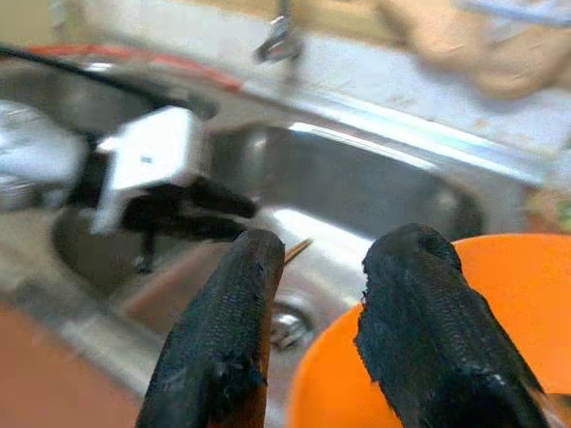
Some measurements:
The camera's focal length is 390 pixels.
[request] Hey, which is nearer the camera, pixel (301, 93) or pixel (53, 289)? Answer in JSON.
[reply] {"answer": "pixel (53, 289)"}
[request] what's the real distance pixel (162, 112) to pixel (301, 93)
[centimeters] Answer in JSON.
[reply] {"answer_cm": 38.0}
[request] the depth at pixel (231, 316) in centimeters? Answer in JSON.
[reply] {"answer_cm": 6.6}
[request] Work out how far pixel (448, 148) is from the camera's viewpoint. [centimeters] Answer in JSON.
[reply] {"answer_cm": 50.5}
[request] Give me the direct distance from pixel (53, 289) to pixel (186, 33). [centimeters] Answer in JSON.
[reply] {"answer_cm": 59.0}
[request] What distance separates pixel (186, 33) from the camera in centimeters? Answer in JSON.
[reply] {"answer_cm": 70.2}
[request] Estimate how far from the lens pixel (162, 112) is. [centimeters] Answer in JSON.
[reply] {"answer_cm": 25.6}
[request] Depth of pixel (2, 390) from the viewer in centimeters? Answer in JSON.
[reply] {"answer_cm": 19.6}
